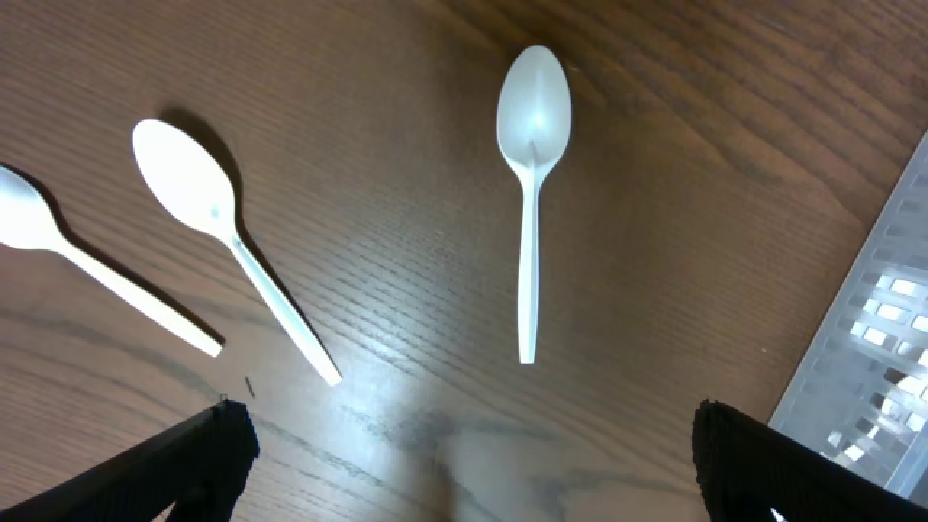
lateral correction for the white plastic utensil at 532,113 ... right
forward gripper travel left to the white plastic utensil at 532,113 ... 175 mm
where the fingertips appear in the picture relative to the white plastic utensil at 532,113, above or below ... below
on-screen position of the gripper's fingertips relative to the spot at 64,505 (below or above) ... above
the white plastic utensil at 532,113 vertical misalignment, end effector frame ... 35 mm up
